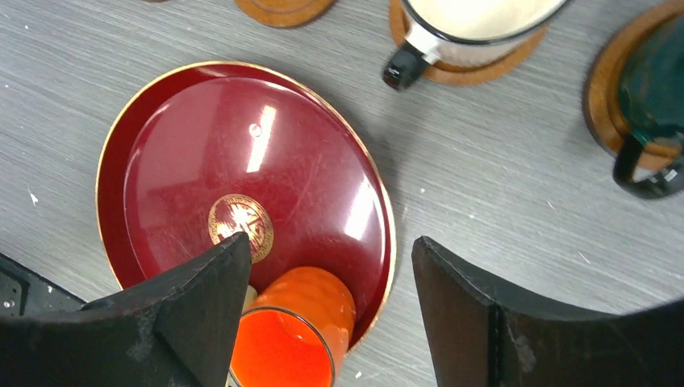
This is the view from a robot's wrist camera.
[request] Measure the dark teal cup located at (x=653, y=105) to the surface at (x=490, y=302), straight line. (in cm) Use a full sentence.
[reply] The dark teal cup located at (x=653, y=105) and the surface at (x=490, y=302) sit about 19.2 centimetres from each other.
[request] What's the distance to the surface at (x=490, y=302) from the camera position? (in cm) Use a full sentence.
[reply] The surface at (x=490, y=302) lies at roughly 7.5 centimetres from the camera.
[request] Which is further off, the dark teal cup located at (x=653, y=105) or the surface at (x=561, y=116)? Use a full sentence.
[reply] Of the dark teal cup located at (x=653, y=105) and the surface at (x=561, y=116), the one farther from the camera is the surface at (x=561, y=116).
[request] whether the surface at (x=135, y=346) is farther from the viewer than the surface at (x=88, y=28)
Reply YES or NO.
[reply] NO
[request] I'd like the distance from the camera to the surface at (x=552, y=254). (in cm) Use a full sentence.
[reply] The z-distance from the camera to the surface at (x=552, y=254) is 27.0 centimetres.
[request] How far away does the surface at (x=218, y=126) sit from the point where this was shot? (in cm) Use a full sentence.
[reply] Measured from the camera, the surface at (x=218, y=126) is 31.8 centimetres away.
[request] If I'm looking through this camera, how far away is the surface at (x=575, y=34)? (in cm) Use a full sentence.
[reply] The z-distance from the camera to the surface at (x=575, y=34) is 23.5 centimetres.
